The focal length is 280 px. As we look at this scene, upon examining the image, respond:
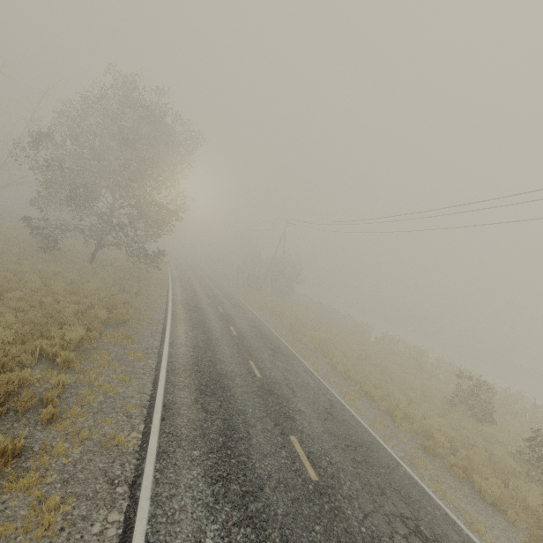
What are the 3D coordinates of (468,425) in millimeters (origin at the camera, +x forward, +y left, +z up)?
(13171, -9263, -7252)

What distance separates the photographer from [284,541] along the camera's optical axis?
15.7 feet

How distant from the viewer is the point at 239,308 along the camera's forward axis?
24351 millimetres

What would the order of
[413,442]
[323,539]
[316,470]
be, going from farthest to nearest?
[413,442]
[316,470]
[323,539]

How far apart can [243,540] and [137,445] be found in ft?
9.73

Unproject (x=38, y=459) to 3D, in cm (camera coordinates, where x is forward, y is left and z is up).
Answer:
(516, 424, -343)

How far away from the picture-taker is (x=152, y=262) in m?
24.5

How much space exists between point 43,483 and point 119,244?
849 inches

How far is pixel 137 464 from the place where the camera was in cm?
563

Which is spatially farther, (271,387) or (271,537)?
(271,387)

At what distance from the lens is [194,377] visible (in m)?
9.58

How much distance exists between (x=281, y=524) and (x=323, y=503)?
46.9 inches

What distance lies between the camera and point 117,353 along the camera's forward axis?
33.0 feet

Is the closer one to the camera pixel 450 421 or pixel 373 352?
pixel 450 421

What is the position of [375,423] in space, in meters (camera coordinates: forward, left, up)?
(11.04, -4.10, -5.99)

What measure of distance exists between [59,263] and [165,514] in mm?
20123

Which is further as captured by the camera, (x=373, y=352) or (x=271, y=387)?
(x=373, y=352)

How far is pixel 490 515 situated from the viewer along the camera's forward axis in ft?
25.2

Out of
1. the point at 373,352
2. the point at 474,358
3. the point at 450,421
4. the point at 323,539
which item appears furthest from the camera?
the point at 474,358

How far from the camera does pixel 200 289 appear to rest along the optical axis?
27.2m

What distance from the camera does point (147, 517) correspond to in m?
4.58
